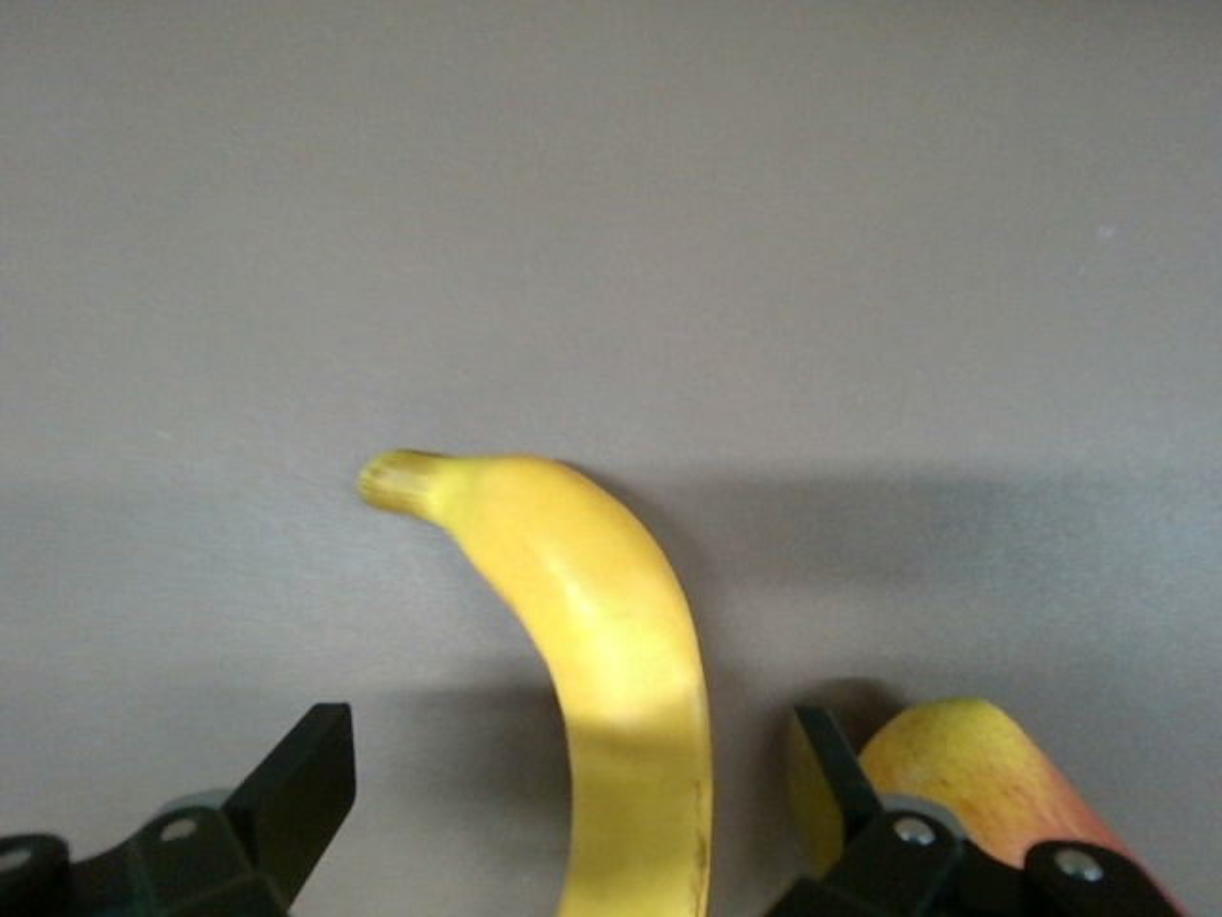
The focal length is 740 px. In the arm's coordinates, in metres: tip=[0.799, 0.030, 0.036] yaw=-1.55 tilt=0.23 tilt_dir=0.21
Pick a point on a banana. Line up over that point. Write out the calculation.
Banana: at (594, 612)
Spot straight below the gripper: (571, 745)
Error right in the image ≈ 0.006 m
Error up in the image ≈ 0.030 m
Image right, in the arm's axes = (cos(yaw), sin(yaw)) = (cos(-1.55), sin(-1.55)) = (0.021, -1.000)
Image up, in the arm's axes = (-sin(yaw), cos(yaw)) = (1.000, 0.021)
Move = error right × image right + error up × image up = 0.006 × (0.021, -1.000) + 0.030 × (1.000, 0.021) = (0.030, -0.005) m
New position = tip + move = (0.799, 0.030) + (0.030, -0.005) = (0.829, 0.025) m
Length of the move = √(0.030² + (-0.005)²) = 0.030 m
Lined up before the move (within 0.02 m)? 0.030 ≥ 0.02, so no
